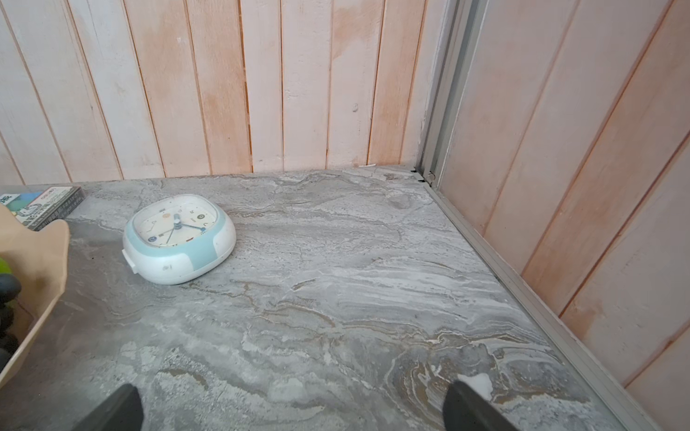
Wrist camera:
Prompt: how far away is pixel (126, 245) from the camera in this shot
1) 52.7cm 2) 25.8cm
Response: 2)

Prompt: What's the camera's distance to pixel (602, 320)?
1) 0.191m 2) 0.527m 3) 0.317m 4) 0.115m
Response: 3)

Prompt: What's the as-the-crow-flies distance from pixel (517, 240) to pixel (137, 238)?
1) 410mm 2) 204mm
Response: 1)

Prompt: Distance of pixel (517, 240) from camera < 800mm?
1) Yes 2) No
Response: 1)

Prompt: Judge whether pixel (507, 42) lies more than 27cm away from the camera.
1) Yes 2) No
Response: 1)

